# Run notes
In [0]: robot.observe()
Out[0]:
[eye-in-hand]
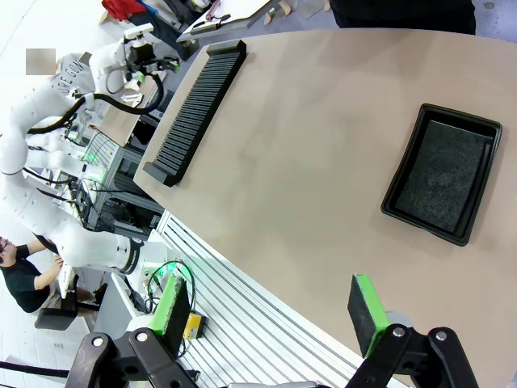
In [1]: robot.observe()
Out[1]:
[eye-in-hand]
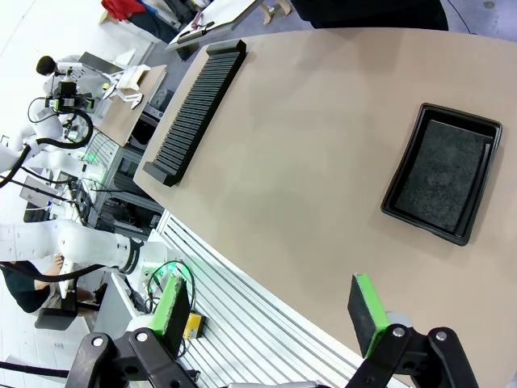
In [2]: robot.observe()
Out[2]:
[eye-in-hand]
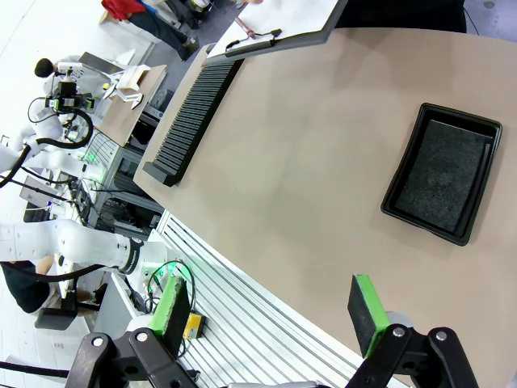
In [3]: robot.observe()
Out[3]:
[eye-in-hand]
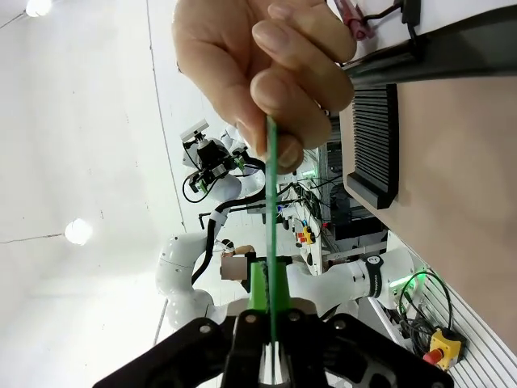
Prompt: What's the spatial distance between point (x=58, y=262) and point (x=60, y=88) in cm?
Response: 322 centimeters

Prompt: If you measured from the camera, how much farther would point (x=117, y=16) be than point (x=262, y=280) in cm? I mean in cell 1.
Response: 188 centimeters

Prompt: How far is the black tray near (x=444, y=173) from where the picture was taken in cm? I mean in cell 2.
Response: 37 centimeters

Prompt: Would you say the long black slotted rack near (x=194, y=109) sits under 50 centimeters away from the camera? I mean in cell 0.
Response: nope

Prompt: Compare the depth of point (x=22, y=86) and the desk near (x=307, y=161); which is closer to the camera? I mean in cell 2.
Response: the desk near (x=307, y=161)

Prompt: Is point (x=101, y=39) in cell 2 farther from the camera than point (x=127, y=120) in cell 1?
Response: yep

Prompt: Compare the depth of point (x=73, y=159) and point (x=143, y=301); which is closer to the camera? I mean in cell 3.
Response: point (x=143, y=301)

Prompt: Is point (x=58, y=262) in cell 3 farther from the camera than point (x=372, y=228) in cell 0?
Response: yep

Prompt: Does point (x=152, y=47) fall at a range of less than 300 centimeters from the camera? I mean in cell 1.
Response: nope

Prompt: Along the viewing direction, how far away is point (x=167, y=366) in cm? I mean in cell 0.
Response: 8 centimeters

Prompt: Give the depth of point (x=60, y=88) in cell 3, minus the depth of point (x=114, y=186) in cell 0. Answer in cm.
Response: 193 centimeters

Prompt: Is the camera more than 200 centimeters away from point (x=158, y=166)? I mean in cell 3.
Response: yep

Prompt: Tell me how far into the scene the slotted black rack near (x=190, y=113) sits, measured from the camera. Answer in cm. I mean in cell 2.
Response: 86 centimeters

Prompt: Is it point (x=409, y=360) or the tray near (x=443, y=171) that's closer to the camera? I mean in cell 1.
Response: point (x=409, y=360)

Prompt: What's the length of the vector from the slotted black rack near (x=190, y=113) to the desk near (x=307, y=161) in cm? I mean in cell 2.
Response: 48 centimeters

